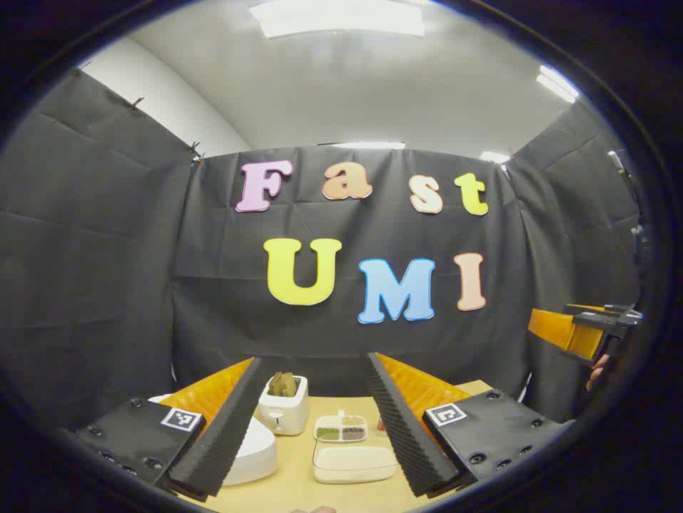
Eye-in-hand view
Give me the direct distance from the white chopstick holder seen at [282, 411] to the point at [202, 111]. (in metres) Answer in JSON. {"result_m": 2.691}
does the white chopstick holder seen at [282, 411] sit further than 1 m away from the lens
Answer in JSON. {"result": false}
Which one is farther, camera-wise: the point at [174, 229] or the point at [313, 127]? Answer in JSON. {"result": "point at [313, 127]"}
